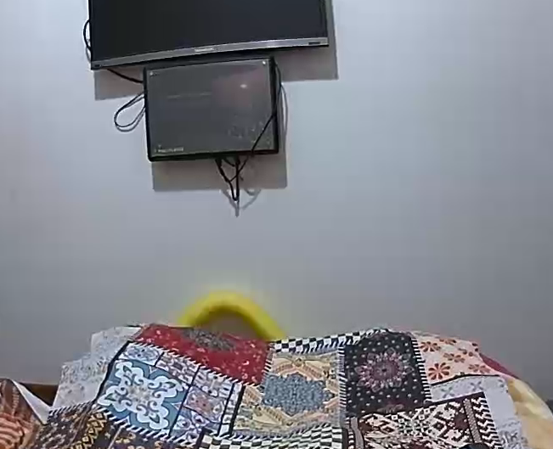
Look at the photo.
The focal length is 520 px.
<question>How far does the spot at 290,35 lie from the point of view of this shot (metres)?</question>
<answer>The depth is 1.453 m.</answer>
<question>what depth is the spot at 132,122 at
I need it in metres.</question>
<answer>I'd say 1.586 m.</answer>
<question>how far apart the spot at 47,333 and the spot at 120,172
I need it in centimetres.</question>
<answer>Roughly 62.9 cm in a straight line.</answer>
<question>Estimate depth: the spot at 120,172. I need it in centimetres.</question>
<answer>Approximately 160.7 cm.</answer>
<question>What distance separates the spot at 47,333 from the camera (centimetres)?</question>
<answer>Depth: 168.7 cm.</answer>
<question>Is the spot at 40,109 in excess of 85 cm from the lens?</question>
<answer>Yep.</answer>
